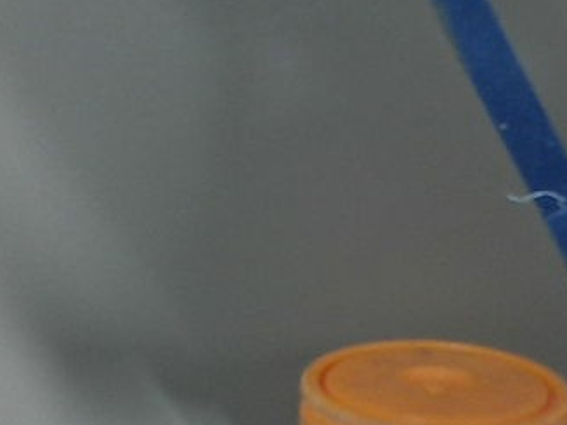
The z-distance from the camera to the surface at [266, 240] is 17.4 cm.
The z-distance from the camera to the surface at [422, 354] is 15.7 cm.
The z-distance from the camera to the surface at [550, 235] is 16.7 cm.
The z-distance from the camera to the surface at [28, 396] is 18.6 cm.
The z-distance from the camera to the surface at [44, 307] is 18.2 cm.
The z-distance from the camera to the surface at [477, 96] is 16.5 cm.
